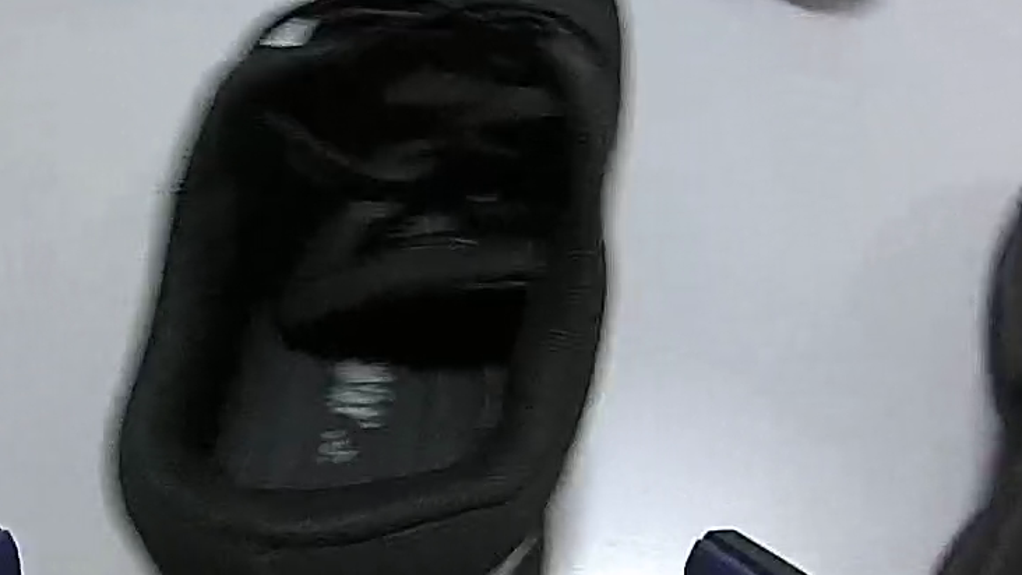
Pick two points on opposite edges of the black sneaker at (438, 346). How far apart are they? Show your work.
True size ≈ 9.4 cm
Opposite edges: (155, 278), (592, 383)
Size in pixels = √((592 - 155)² + (383 - 278)²) = 449 px
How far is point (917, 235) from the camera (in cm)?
30.1
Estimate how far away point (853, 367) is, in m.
0.281
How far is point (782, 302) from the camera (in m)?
0.296
